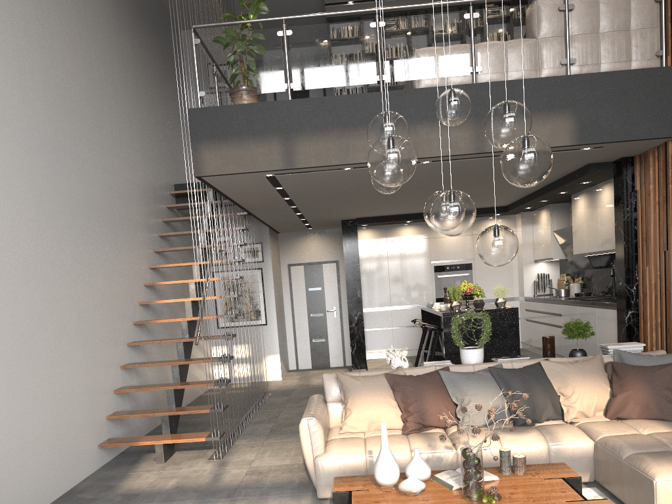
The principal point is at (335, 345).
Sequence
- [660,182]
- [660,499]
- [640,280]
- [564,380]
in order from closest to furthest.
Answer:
[660,499] → [564,380] → [660,182] → [640,280]

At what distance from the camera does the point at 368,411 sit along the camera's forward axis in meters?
4.58

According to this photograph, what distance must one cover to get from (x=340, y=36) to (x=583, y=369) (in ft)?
11.7

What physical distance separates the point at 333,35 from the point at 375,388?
318 centimetres

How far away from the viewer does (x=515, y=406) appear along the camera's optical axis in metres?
3.11

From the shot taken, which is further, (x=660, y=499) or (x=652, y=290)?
(x=652, y=290)

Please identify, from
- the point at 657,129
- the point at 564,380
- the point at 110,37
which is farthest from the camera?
the point at 110,37

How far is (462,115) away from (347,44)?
3.00m

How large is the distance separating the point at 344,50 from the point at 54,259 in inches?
124

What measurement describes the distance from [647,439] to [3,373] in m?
4.49

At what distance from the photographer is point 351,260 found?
9.62 m

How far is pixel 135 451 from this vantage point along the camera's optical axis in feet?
19.8

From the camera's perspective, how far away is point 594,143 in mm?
5093

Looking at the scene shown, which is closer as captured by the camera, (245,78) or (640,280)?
(245,78)

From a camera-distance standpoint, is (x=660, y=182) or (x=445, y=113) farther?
(x=660, y=182)

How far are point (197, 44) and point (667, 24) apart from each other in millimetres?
4189

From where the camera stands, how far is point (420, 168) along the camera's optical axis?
563 cm

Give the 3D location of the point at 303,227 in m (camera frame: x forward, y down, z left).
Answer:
(10.25, -2.11, 0.58)

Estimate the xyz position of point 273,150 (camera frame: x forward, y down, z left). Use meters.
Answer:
(5.18, -1.76, 0.56)

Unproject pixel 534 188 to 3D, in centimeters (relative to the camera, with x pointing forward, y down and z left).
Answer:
(755, -207, -261)

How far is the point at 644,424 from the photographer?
4179mm

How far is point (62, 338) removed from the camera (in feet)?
16.4

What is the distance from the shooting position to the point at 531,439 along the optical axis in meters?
4.12
